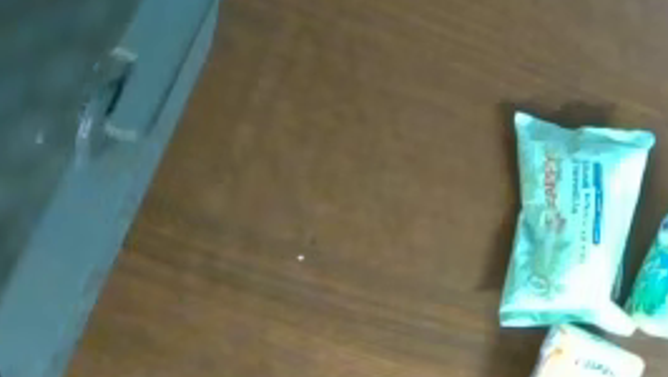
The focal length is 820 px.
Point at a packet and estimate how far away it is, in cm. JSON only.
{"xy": [583, 164], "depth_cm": 49.1}
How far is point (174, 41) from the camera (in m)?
0.202
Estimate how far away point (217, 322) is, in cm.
45.9
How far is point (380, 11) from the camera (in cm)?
51.6
